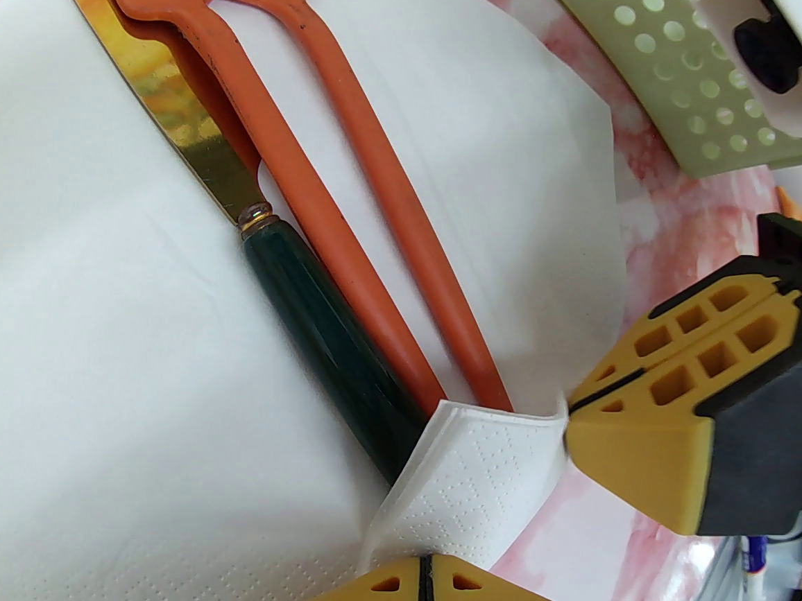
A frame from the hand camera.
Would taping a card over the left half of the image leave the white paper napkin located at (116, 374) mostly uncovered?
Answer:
no
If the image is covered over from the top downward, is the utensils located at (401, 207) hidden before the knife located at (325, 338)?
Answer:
yes
